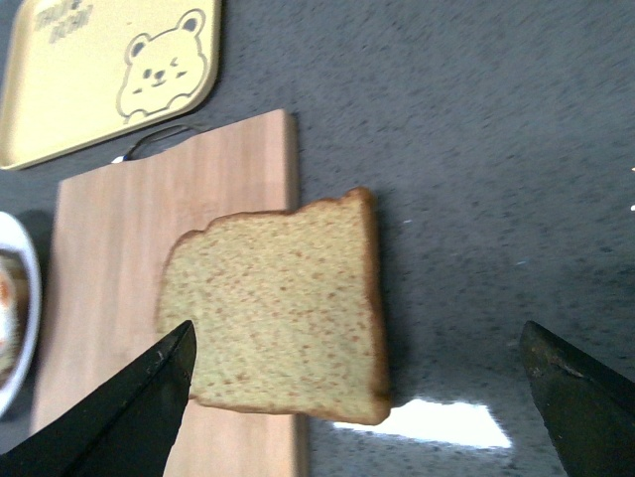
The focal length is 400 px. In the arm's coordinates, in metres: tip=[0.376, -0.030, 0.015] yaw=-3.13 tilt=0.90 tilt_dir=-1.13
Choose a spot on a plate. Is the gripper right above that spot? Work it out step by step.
Plate: pixel (16, 242)
Where the gripper would land: (436, 343)
Gap right in the image ≈ -0.348 m
Gap up in the image ≈ 0.082 m
Image right, in the arm's axes = (cos(yaw), sin(yaw)) = (cos(-3.13), sin(-3.13)) = (-1.000, -0.012)
Image up, in the arm's axes = (-sin(yaw), cos(yaw)) = (0.012, -1.000)
Move = gap right × image right + gap up × image up = -0.348 × (-1.000, -0.012) + 0.082 × (0.012, -1.000) = (0.349, -0.078) m
New position = tip + move = (0.376, -0.030) + (0.349, -0.078) = (0.725, -0.108) m
Distance to move = √(0.349² + (-0.078)²) = 0.358 m
Lined up (within 0.02 m)? 0.358 ≥ 0.02, so no
